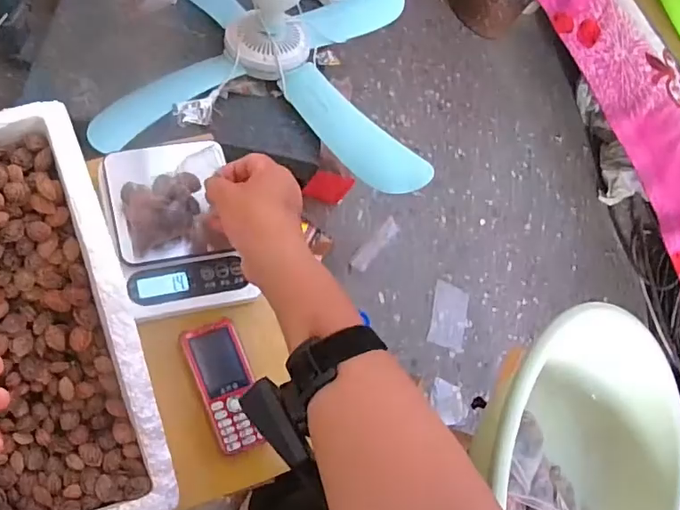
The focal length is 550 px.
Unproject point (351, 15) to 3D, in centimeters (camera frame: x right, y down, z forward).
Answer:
(5.0, -45.2, 97.3)

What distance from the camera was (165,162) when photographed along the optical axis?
486 millimetres

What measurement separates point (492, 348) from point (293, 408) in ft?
2.48

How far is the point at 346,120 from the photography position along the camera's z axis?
853mm

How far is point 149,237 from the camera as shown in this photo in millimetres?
472

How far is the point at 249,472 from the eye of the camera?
1.627ft

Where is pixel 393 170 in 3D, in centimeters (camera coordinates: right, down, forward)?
(8.6, -12.9, 83.6)

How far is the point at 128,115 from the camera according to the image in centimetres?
77.1

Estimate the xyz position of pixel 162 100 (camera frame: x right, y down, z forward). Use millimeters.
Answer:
(-260, -248, 795)

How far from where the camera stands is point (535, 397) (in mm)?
675

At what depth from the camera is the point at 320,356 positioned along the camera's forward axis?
0.35 m

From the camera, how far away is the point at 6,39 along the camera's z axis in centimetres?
83.3

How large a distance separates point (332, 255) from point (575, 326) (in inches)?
17.95

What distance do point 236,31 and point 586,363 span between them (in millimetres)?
716

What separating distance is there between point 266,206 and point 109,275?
0.419ft

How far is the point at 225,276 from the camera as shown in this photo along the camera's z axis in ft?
1.71
